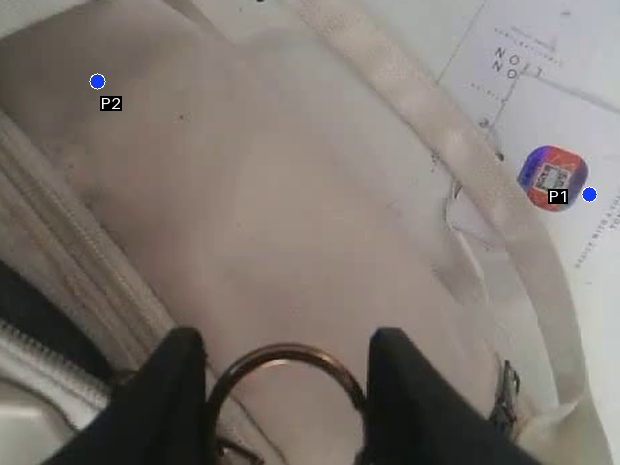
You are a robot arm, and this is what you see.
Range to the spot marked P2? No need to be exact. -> 7 inches.
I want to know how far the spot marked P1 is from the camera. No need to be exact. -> 11 inches.
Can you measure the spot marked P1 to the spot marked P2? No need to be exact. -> 8 inches.
